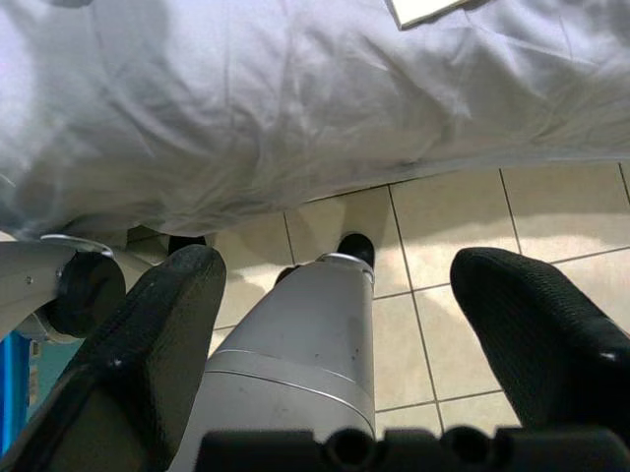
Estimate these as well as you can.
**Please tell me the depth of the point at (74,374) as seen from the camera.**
Approximately 0.057 m.

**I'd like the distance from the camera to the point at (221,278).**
Approximately 0.103 m.

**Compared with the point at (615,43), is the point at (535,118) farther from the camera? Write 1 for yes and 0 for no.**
1

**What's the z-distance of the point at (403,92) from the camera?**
Approximately 0.264 m.

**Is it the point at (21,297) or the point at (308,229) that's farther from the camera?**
The point at (308,229).

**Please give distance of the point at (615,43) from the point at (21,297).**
Approximately 0.450 m.

